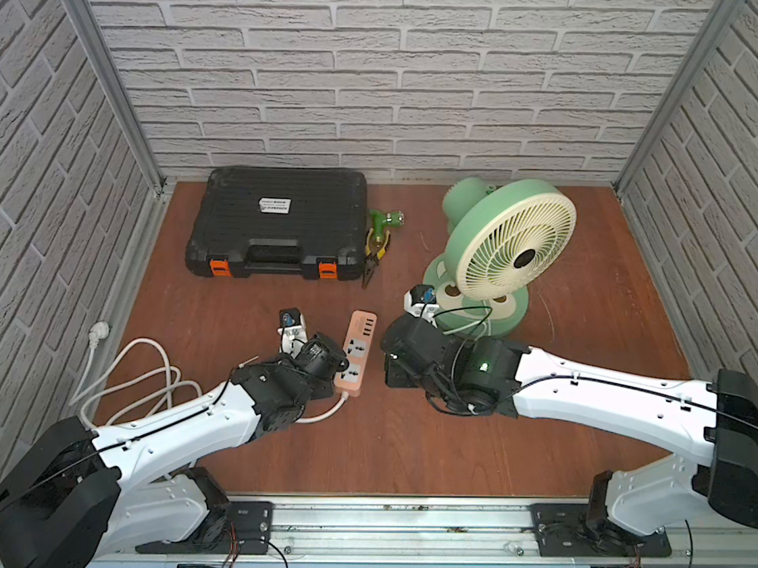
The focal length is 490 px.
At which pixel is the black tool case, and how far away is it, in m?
(263, 222), 1.055 m
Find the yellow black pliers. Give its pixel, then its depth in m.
(372, 258), 1.070 m
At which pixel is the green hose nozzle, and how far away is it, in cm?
(394, 220), 111.5 cm
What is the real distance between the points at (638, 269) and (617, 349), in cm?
22.3
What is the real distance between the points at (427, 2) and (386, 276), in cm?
55.2
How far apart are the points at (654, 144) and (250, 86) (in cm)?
92.5
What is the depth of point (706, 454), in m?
0.431
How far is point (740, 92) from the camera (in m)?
0.885
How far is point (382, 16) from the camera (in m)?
0.936
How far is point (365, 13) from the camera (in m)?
0.931
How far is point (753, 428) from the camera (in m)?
0.418
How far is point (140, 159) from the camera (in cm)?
117.4
